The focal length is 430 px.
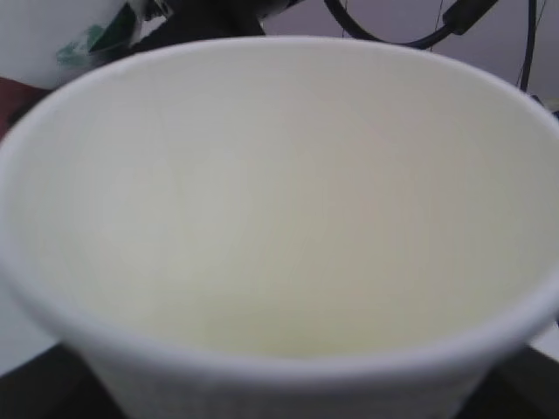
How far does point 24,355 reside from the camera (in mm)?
223

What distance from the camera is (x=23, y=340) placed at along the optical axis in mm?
231
